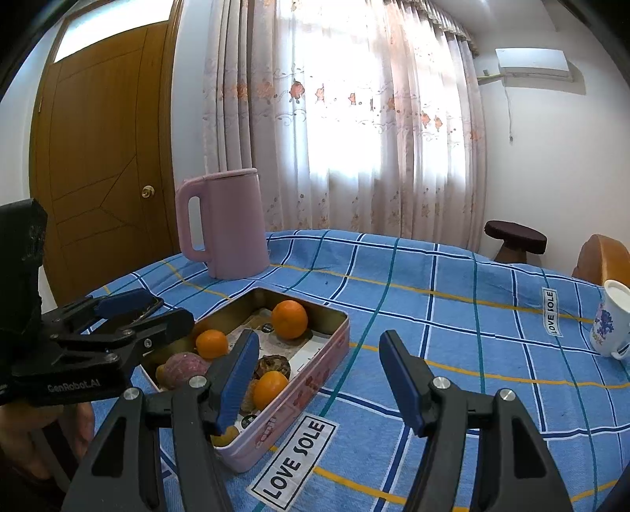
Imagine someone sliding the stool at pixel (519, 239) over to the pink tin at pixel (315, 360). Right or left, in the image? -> left
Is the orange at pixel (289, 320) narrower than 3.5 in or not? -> yes
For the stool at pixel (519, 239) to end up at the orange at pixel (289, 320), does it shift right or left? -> left
